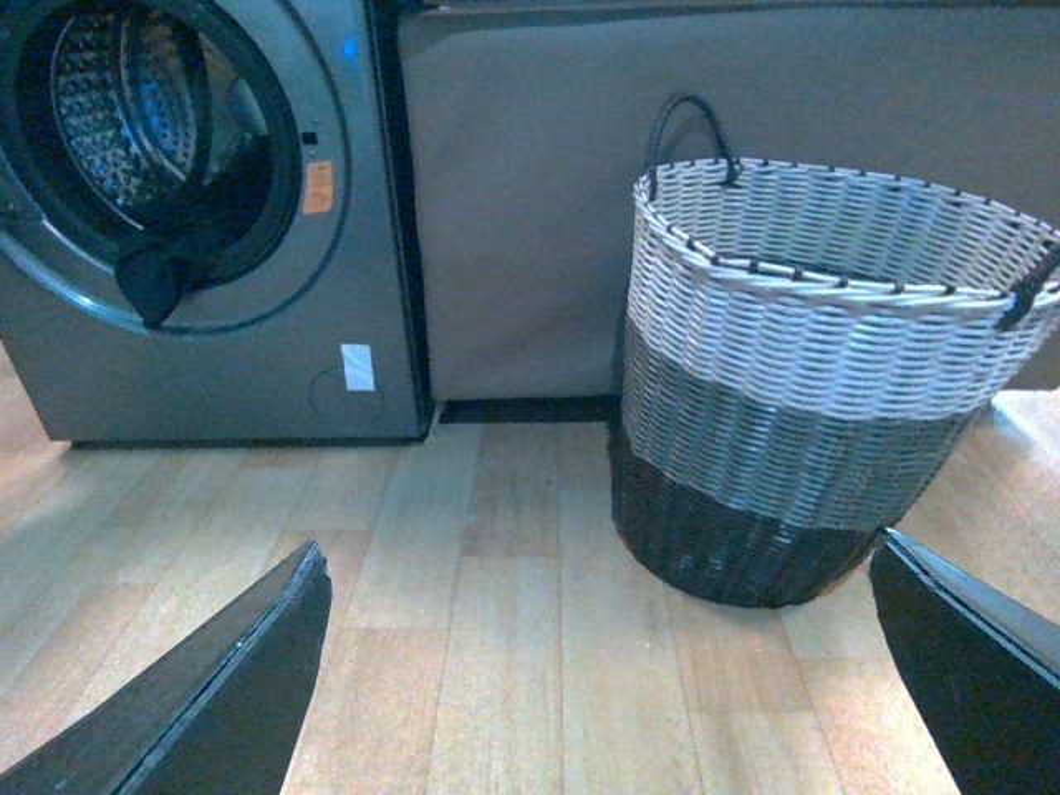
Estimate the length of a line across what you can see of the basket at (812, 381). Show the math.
Physical size ≈ 54.8 cm
Edge pixels: (724, 599), (874, 175)
Size in the image = sqrt((874 - 724)^2 + (599 - 175)^2) = 450 px
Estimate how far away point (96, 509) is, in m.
0.937
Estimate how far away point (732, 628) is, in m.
0.760
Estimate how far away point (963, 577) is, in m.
0.087
